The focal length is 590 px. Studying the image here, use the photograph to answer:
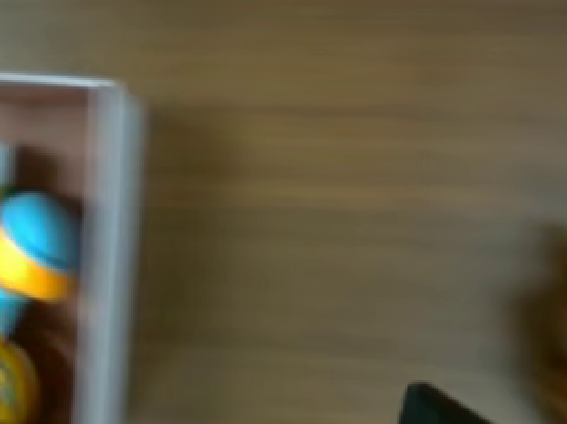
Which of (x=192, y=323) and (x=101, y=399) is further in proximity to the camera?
(x=192, y=323)

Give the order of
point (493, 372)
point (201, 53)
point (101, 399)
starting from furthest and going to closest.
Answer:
point (493, 372), point (201, 53), point (101, 399)

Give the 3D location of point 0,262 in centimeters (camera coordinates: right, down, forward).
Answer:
(-13.7, 2.5, 27.1)

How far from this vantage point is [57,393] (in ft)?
1.072

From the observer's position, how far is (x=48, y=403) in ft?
1.069

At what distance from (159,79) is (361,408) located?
21.7 cm

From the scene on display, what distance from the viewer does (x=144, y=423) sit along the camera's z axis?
0.335m

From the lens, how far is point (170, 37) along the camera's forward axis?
324 mm

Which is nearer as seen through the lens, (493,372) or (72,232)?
(72,232)

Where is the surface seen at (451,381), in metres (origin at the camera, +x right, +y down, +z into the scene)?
(0.090, 0.093, 0.351)

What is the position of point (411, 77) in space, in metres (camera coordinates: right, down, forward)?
(0.068, -0.075, 0.340)

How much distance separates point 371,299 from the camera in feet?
1.129

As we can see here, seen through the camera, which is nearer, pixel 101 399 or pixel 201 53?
pixel 101 399

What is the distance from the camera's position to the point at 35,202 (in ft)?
0.917

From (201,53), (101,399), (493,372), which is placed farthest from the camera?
(493,372)

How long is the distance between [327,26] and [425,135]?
3.20 inches

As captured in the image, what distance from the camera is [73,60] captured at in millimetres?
319

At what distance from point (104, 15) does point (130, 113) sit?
2.29 inches

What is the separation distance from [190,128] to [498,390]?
224mm

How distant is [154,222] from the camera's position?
329 mm

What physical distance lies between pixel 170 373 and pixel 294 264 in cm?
9.4

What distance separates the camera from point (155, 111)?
32.6cm

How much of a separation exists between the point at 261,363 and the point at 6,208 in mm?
164
